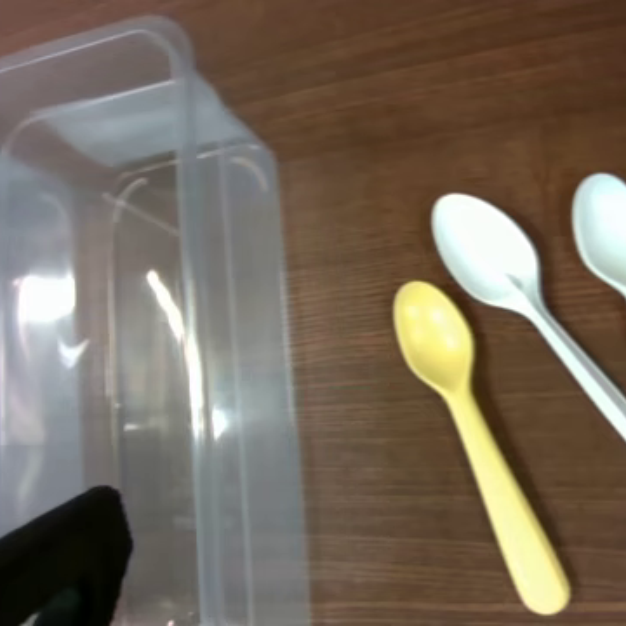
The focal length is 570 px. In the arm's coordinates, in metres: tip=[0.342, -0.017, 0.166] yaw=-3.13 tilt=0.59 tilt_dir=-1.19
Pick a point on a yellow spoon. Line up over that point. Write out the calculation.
Yellow spoon: at (432, 327)
Going straight down, the gripper lands at: (474, 431)
Error right in the image ≈ -0.019 m
Error up in the image ≈ 0.048 m
Image right, in the arm's axes = (cos(yaw), sin(yaw)) = (cos(-3.13), sin(-3.13)) = (-1.000, -0.012)
Image up, in the arm's axes = (-sin(yaw), cos(yaw)) = (0.012, -1.000)
Move = error right × image right + error up × image up = -0.019 × (-1.000, -0.012) + 0.048 × (0.012, -1.000) = (0.020, -0.048) m
New position = tip + move = (0.342, -0.017) + (0.020, -0.048) = (0.362, -0.065) m
Length of the move = √(0.020² + (-0.048)²) = 0.052 m
Lined up already (within 0.02 m)? 0.052 ≥ 0.02, so no
